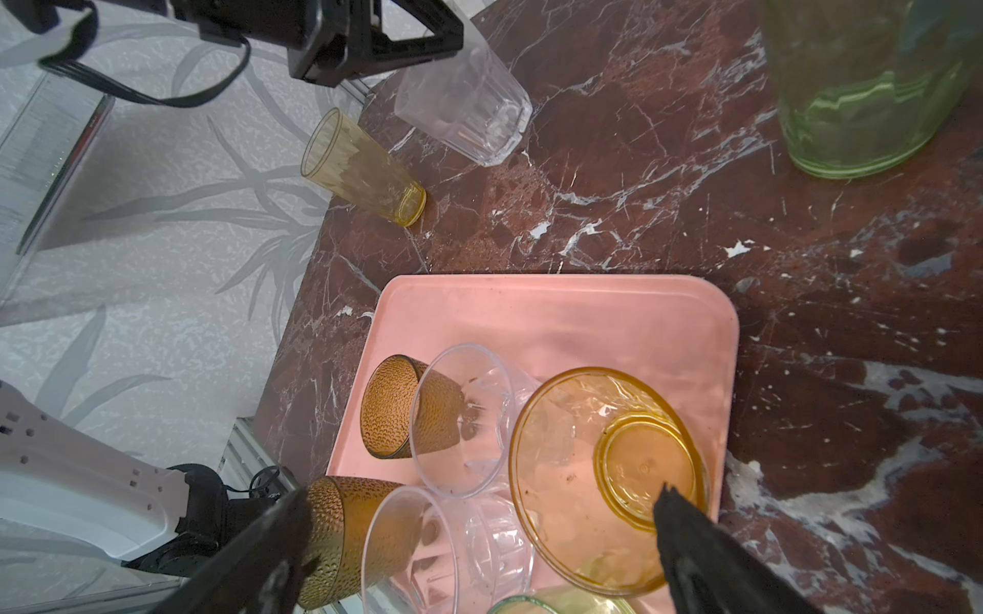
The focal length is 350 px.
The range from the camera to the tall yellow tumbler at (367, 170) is 40.9 cm.
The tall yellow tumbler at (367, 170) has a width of 7.2 cm.
